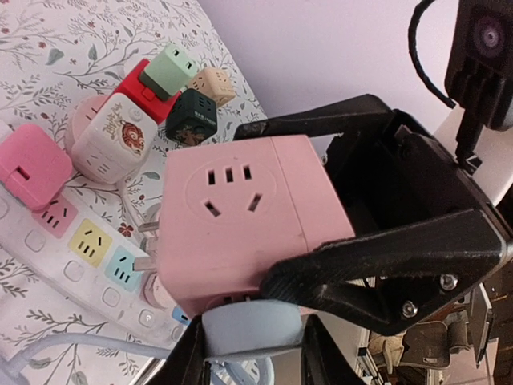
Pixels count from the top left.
Question: Does the white power strip need to move down or up in the image so that it reaches the pink plug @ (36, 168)?
A: up
B: down
Answer: A

Question: Tell me whether the pink adapter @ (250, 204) is left or right of the white power strip in the image.
A: right
B: left
Answer: A

Question: hey, quick one: if someone slid the pink adapter over to the white power strip, would it be getting closer to the camera or farther from it?
A: farther
B: closer
Answer: A

Question: how far and which way, in camera directions (left/right, up/down, forward/back), is the pink adapter @ (250, 204) from the pink plug @ (36, 168)?
A: left by 0.175 m, down by 0.021 m, back by 0.089 m
B: right by 0.175 m, down by 0.021 m, back by 0.089 m
C: right by 0.175 m, up by 0.021 m, back by 0.089 m
D: left by 0.175 m, up by 0.021 m, back by 0.089 m
Answer: B

